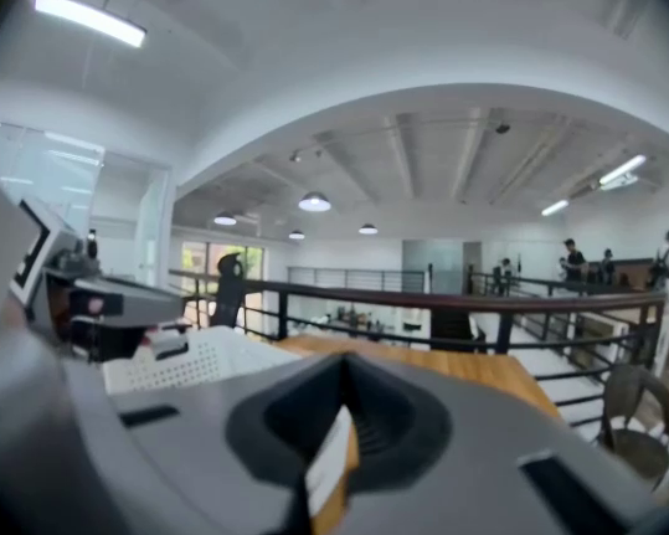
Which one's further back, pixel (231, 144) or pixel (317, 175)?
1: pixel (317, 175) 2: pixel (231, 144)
1: pixel (317, 175)
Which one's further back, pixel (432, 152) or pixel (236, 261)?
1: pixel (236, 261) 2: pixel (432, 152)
2: pixel (432, 152)
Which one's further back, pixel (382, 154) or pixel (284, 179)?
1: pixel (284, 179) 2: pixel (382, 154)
1: pixel (284, 179)
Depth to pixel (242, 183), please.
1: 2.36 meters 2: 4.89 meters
2: 4.89 meters
